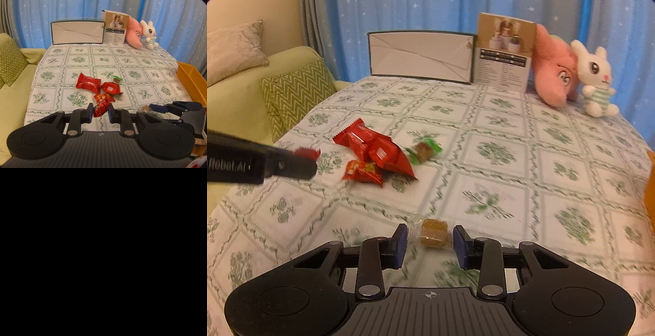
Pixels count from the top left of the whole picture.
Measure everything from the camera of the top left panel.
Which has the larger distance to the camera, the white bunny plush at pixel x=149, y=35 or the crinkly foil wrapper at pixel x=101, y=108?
the white bunny plush

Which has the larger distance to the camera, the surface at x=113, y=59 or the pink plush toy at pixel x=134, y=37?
the pink plush toy at pixel x=134, y=37

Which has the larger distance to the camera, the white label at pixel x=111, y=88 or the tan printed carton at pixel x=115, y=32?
the tan printed carton

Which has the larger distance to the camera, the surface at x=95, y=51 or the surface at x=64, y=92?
the surface at x=95, y=51

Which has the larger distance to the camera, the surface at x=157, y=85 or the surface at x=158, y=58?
the surface at x=158, y=58

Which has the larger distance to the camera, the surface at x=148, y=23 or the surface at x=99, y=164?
the surface at x=148, y=23

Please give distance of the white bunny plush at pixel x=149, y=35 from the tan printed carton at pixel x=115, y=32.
0.221m

